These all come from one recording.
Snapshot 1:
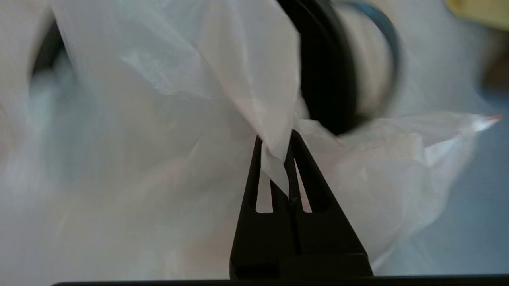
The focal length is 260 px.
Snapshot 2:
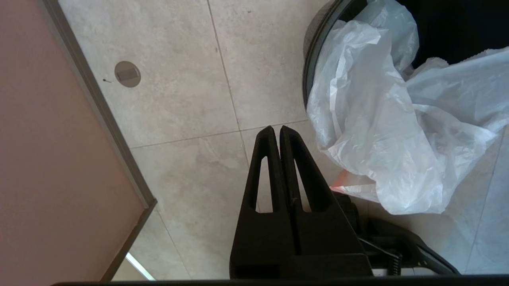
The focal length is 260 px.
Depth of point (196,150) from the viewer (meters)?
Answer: 0.692 m
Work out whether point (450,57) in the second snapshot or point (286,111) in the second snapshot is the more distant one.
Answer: Point (286,111) in the second snapshot
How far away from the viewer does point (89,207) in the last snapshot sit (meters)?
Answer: 0.532 m
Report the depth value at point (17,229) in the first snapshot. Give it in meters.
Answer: 0.497 m
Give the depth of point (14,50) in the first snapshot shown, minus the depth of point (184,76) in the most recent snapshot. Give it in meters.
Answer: -0.184 m
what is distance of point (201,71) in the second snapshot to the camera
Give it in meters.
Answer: 0.595 m
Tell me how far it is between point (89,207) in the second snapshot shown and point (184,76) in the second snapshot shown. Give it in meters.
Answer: 0.343 m
